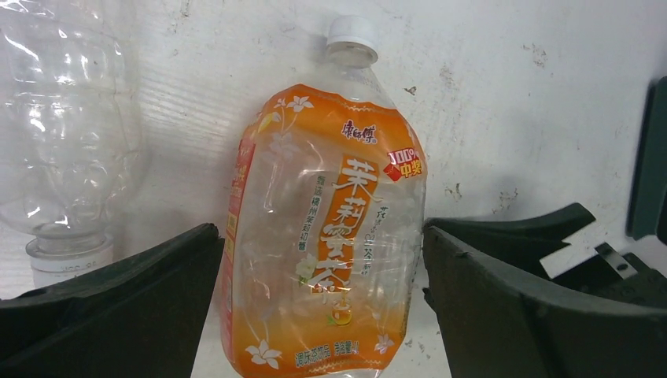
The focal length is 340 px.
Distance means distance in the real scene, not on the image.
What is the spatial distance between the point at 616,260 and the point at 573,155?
184 mm

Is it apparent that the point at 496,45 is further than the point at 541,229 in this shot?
Yes

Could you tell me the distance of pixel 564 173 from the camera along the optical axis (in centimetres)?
36.2

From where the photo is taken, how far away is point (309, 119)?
15.6 cm

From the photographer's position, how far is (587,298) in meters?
0.08

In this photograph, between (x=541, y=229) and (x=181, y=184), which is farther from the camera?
(x=541, y=229)

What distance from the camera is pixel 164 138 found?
0.19 m

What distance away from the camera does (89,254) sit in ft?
0.54

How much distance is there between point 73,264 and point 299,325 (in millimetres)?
112

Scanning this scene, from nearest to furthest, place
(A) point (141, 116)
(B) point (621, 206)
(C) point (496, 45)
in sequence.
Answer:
1. (A) point (141, 116)
2. (C) point (496, 45)
3. (B) point (621, 206)

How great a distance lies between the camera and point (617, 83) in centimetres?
38.6

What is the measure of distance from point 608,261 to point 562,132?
6.92 inches

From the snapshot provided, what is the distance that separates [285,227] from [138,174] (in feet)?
0.30

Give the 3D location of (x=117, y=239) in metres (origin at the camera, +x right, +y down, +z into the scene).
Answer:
(-0.116, 0.025, 0.183)

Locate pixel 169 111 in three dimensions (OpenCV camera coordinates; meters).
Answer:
(-0.089, -0.045, 0.187)

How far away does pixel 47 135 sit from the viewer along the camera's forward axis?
0.538ft

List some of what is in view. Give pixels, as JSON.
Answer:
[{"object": "clear crumpled bottle", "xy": [63, 134]}]

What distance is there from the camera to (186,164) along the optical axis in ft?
0.64
